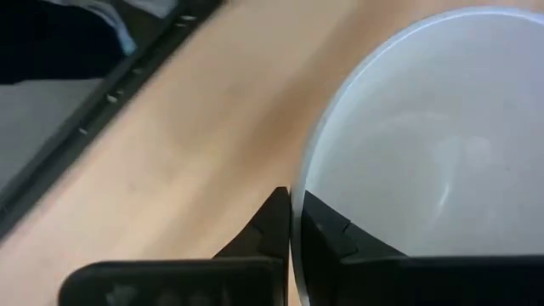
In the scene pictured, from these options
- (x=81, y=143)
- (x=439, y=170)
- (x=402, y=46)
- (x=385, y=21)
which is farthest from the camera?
(x=385, y=21)

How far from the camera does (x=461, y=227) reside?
135 mm

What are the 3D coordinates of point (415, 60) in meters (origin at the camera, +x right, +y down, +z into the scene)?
(0.056, -0.035, 0.106)

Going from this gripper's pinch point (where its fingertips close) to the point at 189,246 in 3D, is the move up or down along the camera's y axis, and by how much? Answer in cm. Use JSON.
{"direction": "down", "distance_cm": 4.7}

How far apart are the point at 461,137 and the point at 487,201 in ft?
0.115

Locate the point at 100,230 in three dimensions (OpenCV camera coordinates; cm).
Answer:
(-11.0, 5.2, 17.9)

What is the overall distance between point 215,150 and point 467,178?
0.143 metres

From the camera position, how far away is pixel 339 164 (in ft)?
0.384

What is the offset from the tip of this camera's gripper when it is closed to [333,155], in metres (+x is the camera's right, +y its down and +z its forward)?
(0.016, -0.017, 0.005)

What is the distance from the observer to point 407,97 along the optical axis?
12.0 centimetres

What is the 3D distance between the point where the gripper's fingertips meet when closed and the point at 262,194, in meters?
0.088

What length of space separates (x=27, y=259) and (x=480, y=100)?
0.269m

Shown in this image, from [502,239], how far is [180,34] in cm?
20.8

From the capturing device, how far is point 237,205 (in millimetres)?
193

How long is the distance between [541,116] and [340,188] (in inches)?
3.86

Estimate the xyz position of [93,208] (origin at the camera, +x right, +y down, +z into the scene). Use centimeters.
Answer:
(-11.3, 3.7, 17.6)

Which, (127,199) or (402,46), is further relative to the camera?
(127,199)

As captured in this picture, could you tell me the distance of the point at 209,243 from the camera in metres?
0.194

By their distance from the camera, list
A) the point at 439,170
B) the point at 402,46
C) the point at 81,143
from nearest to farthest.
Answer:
the point at 402,46 → the point at 439,170 → the point at 81,143

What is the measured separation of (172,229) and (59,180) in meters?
0.075

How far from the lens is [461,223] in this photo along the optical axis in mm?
135

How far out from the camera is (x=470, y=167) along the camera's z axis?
0.447 ft

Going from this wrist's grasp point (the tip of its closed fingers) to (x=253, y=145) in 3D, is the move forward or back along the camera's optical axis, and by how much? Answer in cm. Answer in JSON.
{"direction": "forward", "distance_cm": 8.0}

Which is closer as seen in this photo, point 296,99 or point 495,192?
point 495,192

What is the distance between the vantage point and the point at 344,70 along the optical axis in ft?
0.636

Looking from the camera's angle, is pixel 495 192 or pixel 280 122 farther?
pixel 280 122

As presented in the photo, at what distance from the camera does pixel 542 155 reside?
13.1cm
